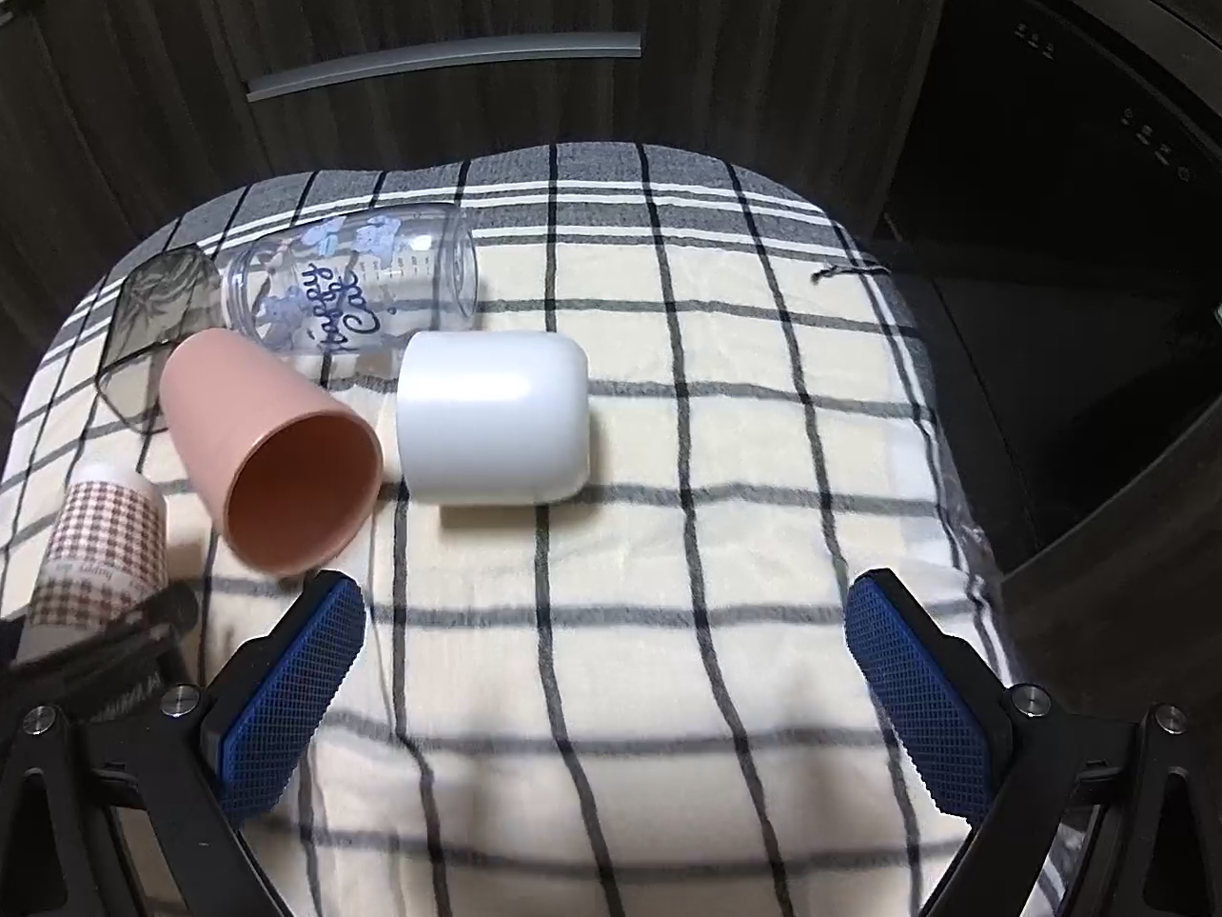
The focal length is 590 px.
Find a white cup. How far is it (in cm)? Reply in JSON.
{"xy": [491, 412], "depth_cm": 19.4}
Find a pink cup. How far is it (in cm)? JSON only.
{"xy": [285, 468], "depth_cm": 22.7}
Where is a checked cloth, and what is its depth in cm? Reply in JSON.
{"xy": [602, 752], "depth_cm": 18.1}
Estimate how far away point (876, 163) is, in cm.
81.3
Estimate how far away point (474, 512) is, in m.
0.237
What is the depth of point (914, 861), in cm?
14.4
